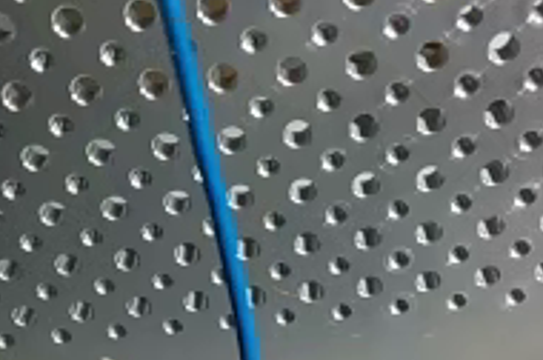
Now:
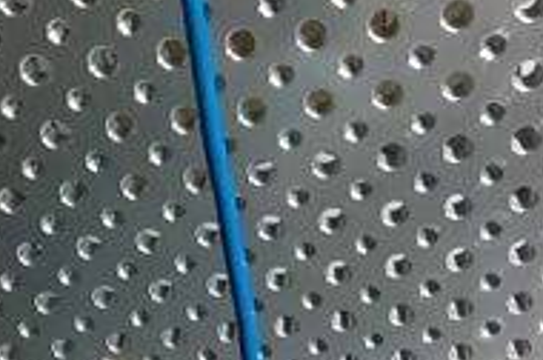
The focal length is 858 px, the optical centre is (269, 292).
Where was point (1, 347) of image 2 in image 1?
out of view
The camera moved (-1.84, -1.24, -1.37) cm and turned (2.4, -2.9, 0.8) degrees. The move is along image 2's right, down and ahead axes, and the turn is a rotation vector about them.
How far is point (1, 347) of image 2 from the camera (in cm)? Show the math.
In image 1: out of view, so can't triangulate
Estimated depth ≈ 30.8 cm
